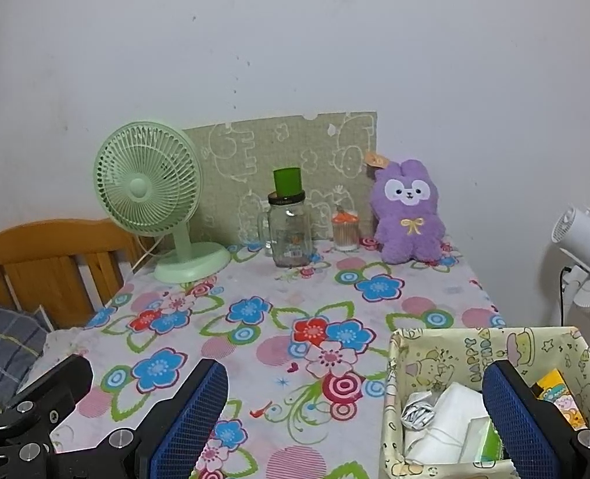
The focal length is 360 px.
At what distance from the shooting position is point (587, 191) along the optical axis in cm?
67.9

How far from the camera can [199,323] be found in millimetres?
548

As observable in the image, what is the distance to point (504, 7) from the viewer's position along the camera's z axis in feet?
1.86

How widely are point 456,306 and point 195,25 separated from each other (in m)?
0.77

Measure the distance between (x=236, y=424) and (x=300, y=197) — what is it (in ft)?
1.38

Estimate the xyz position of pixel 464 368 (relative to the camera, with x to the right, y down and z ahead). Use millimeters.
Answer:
(161, 125, 300)

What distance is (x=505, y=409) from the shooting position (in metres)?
0.08

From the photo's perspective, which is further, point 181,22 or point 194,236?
point 194,236

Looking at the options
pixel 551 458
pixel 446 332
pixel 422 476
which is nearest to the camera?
pixel 551 458

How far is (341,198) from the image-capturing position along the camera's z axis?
2.571ft

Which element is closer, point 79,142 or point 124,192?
point 124,192

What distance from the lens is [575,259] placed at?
23.64 inches

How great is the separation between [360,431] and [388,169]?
53.4 cm

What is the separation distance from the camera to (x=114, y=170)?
573 millimetres

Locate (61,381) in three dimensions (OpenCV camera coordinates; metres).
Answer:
(-0.098, 0.054, 0.115)

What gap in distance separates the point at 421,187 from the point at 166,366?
1.820ft

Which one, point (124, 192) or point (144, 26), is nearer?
point (124, 192)

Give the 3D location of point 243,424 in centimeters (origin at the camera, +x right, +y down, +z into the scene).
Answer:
(-6.2, 19.6, 34.8)

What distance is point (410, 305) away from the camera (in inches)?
20.49

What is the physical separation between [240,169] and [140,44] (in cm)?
40.6

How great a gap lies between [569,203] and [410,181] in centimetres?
45.3

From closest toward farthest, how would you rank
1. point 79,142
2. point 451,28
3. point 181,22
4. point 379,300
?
point 379,300
point 451,28
point 181,22
point 79,142

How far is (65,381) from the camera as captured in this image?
118mm
